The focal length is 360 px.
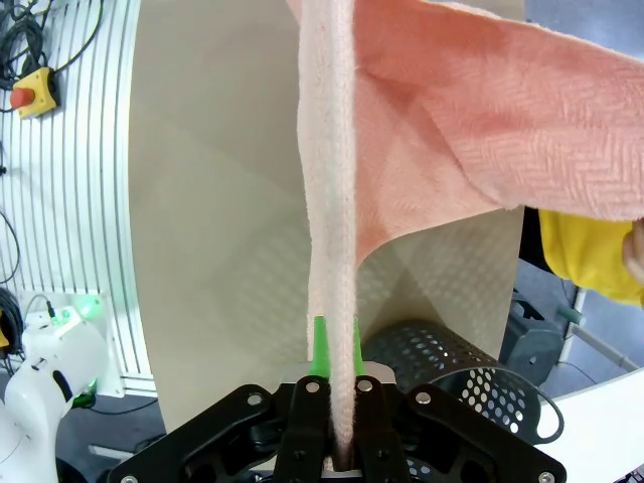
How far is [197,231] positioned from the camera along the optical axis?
478 mm

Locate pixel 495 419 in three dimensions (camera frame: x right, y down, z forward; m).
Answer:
(0.255, 0.254, 0.457)

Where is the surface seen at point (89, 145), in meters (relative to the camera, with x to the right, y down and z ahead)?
(-0.430, -0.189, 0.553)

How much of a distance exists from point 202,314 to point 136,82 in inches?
13.63

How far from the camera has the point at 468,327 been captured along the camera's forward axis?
0.561m

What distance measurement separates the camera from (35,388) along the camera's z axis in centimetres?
41.2

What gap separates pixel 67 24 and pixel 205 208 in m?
0.516

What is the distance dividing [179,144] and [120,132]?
0.697ft

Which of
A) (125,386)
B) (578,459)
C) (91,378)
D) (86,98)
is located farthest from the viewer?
(578,459)

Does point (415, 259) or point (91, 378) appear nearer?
point (415, 259)

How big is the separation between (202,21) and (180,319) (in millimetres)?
427

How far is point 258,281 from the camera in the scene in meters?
0.503

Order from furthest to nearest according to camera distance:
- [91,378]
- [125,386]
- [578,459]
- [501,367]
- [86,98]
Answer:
[578,459] > [125,386] > [91,378] > [86,98] > [501,367]

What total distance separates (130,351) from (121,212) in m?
0.286

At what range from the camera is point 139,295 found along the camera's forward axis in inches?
19.25

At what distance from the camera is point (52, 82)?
1.631 feet

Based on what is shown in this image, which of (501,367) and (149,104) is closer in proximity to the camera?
(501,367)

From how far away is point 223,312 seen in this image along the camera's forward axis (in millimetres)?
508

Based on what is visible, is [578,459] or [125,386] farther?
[578,459]

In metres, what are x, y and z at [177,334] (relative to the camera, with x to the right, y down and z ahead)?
(-0.220, 0.130, 0.510)

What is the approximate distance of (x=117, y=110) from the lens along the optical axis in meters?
0.545

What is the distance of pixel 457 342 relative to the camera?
1.450ft

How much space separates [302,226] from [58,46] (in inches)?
24.03
